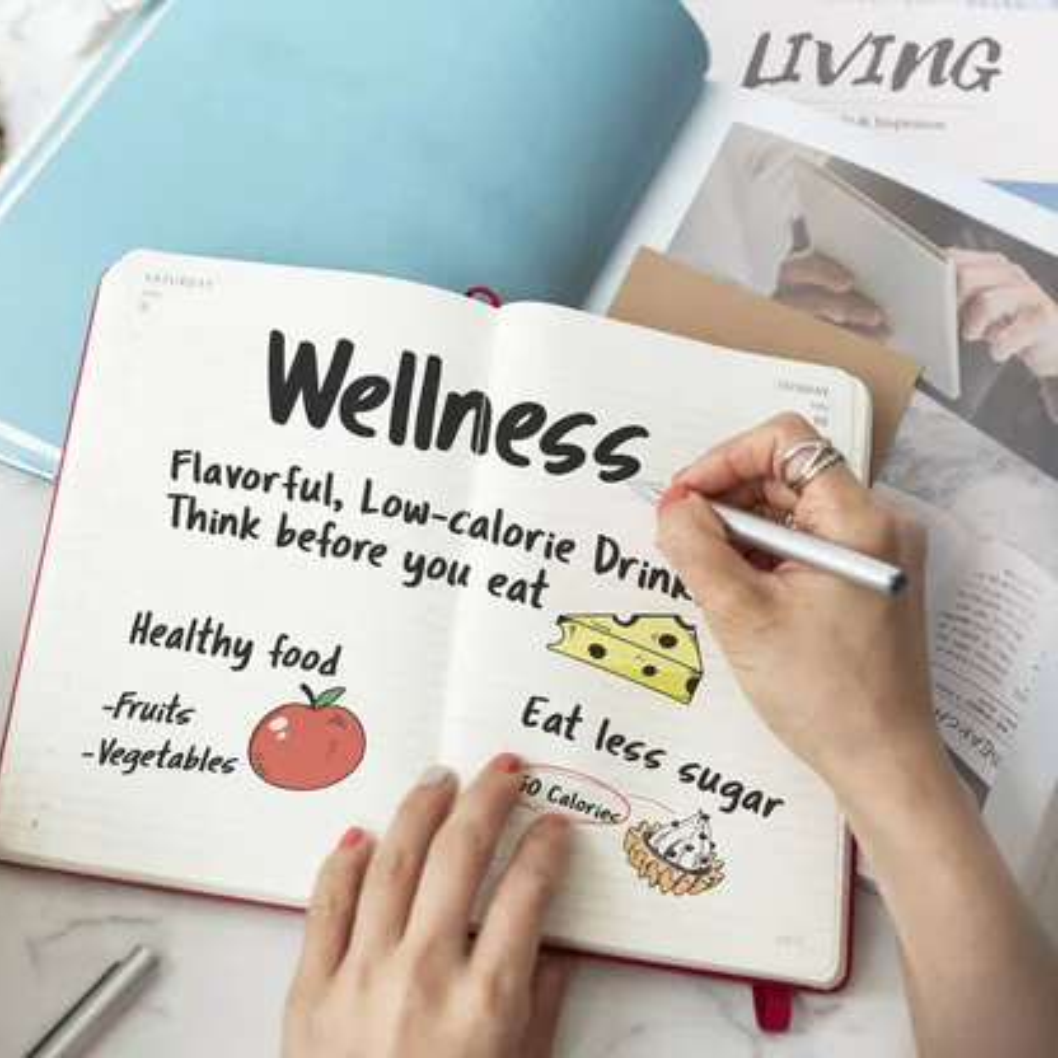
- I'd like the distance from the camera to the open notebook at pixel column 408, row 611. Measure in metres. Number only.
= 0.770
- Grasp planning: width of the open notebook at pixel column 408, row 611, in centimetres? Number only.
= 27.5
